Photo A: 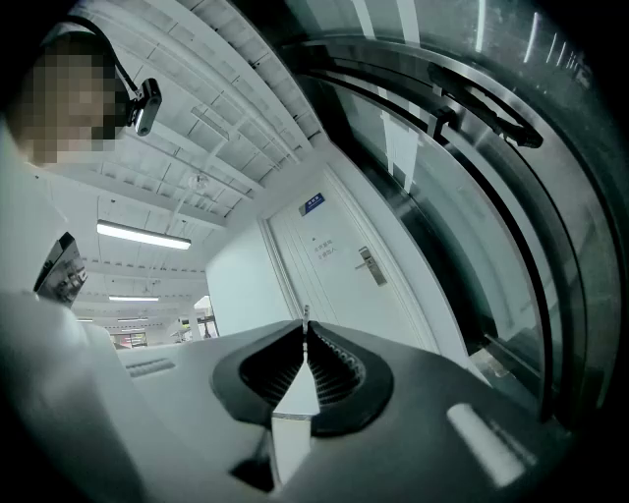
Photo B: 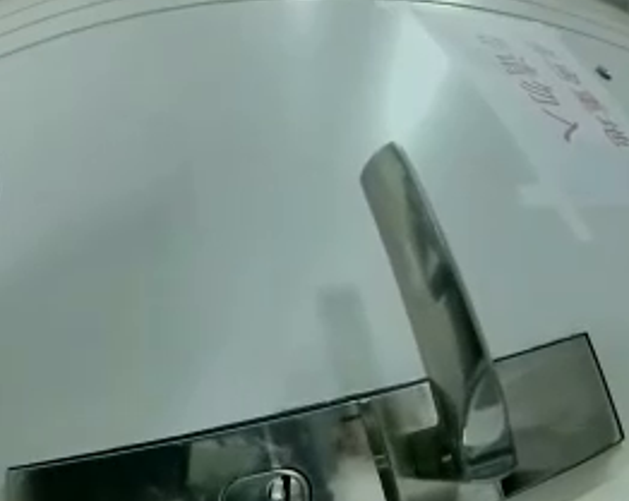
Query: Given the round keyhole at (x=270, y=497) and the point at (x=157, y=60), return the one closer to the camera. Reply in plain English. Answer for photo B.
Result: Weighing the round keyhole at (x=270, y=497) against the point at (x=157, y=60) for camera distance, the nearer is the round keyhole at (x=270, y=497).
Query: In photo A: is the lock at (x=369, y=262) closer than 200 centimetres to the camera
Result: Yes.
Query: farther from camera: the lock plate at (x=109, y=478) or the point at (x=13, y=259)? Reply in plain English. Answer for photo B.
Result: Seen from the camera, of the lock plate at (x=109, y=478) and the point at (x=13, y=259) the further one is the point at (x=13, y=259).
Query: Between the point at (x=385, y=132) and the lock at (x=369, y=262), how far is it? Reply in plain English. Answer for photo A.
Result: The distance separating the lock at (x=369, y=262) and the point at (x=385, y=132) is roughly 91 centimetres.
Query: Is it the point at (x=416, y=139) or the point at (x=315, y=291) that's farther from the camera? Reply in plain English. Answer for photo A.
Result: From the camera's viewpoint, the farther of the point at (x=416, y=139) and the point at (x=315, y=291) is the point at (x=315, y=291).
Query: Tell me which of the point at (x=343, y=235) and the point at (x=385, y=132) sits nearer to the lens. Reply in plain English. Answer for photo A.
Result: Out of the point at (x=343, y=235) and the point at (x=385, y=132), closest to the camera is the point at (x=385, y=132).
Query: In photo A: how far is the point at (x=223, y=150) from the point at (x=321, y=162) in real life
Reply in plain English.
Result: In the real scene, the point at (x=321, y=162) and the point at (x=223, y=150) are separated by 107 centimetres, point to point.
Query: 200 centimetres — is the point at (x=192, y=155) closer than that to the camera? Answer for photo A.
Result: Yes.
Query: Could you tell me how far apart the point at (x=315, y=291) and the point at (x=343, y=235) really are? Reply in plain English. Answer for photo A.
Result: The point at (x=343, y=235) lies at a distance from the point at (x=315, y=291) of about 57 centimetres.
